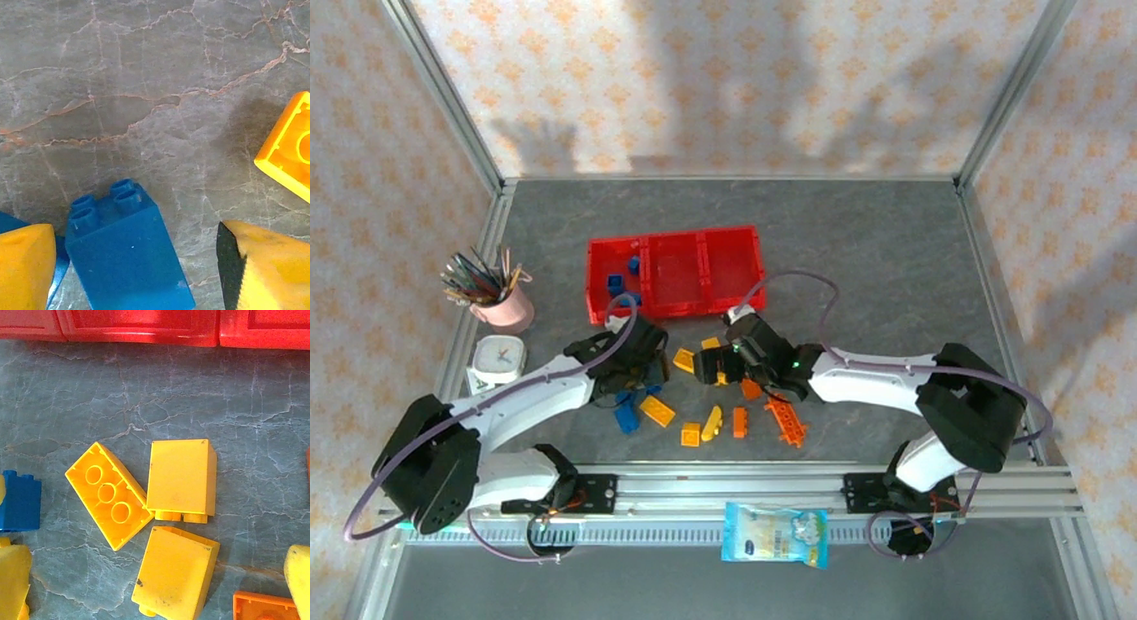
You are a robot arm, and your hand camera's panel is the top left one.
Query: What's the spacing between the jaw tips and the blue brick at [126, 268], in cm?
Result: Looks like 1.4 cm.
